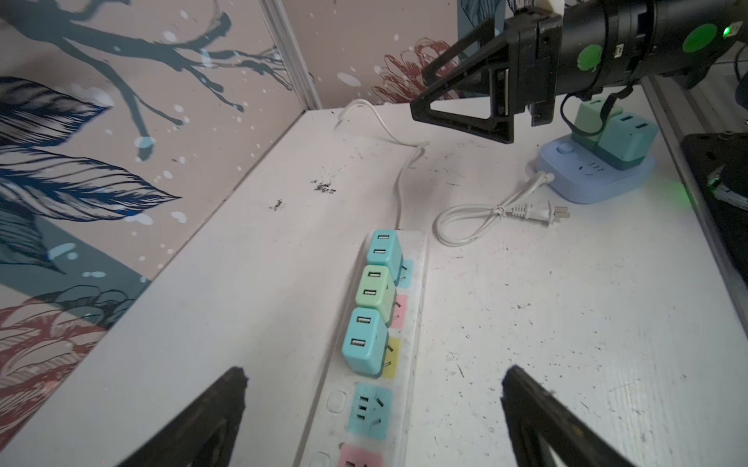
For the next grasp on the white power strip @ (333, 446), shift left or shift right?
For the white power strip @ (333, 446), it's left.

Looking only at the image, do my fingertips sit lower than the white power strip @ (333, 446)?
No.

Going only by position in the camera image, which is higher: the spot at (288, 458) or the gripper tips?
The gripper tips are higher in the camera image.

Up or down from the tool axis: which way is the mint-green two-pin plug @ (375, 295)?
It's down.

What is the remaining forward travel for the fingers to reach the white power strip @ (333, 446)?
Roughly 5.4cm ahead of the tips.

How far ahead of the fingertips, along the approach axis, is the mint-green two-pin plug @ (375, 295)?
I'd say 12.3cm.

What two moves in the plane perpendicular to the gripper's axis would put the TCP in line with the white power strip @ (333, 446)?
Shift 3.0cm to the left and 15.4cm down.

